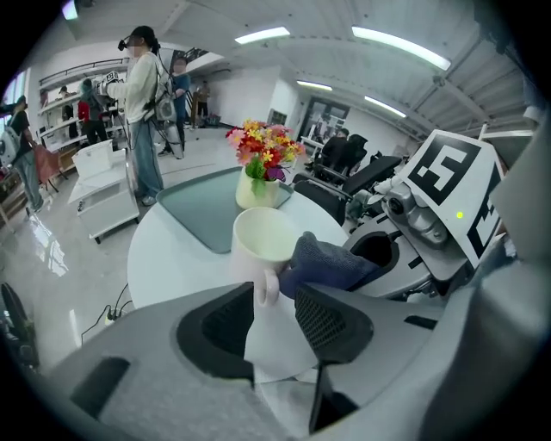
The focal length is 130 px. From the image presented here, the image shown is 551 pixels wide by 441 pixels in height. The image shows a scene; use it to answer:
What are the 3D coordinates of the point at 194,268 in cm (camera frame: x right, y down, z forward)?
(-12.0, 7.2, 16.6)

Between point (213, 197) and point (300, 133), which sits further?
point (300, 133)

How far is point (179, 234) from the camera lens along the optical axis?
0.198 metres

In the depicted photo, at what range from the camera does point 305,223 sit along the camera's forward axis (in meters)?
0.323

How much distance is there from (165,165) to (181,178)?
0.591 metres

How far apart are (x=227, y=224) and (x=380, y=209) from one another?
5.013 ft

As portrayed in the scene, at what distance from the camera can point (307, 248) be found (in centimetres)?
11.0

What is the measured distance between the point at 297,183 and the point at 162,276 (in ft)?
2.449

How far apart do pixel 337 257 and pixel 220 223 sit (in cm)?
21.6

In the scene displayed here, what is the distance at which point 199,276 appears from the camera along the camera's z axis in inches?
6.34

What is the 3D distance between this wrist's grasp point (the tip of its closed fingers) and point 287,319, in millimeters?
91

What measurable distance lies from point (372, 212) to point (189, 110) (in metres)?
5.435

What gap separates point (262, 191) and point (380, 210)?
145.9 cm

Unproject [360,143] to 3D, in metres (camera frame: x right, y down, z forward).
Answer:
(1.255, -1.130, 1.565)

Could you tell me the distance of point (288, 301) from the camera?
0.556ft

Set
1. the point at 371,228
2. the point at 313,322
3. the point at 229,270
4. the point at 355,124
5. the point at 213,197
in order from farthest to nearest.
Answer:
the point at 355,124, the point at 213,197, the point at 229,270, the point at 371,228, the point at 313,322

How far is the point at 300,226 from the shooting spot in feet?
1.008

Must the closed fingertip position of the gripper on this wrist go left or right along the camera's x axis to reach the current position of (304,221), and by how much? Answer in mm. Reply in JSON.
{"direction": "right", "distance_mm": 65}

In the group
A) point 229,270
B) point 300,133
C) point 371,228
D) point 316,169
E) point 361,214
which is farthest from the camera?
point 300,133

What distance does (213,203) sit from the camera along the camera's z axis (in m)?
0.281

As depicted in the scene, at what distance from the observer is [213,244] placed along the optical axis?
206mm

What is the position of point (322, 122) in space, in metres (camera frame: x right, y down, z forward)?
(0.977, -2.022, 2.259)

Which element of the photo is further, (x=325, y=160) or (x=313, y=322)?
(x=325, y=160)

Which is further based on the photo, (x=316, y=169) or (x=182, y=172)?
(x=182, y=172)

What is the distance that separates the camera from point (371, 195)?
1.381 metres

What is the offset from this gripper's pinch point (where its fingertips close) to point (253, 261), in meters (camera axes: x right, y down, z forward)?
(-0.029, -0.013, 0.010)

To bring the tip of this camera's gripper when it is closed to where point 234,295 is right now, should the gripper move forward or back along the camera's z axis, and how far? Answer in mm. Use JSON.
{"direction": "back", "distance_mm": 40}
